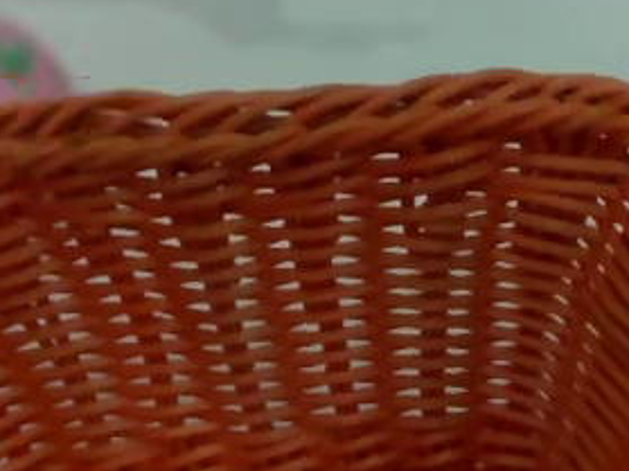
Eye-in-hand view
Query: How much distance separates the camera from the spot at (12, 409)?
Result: ~33.9 cm
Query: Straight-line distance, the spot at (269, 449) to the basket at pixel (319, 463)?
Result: ~1.4 cm
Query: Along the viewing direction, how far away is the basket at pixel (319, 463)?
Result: ~36.0 cm
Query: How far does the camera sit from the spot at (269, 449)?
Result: ~35.7 cm
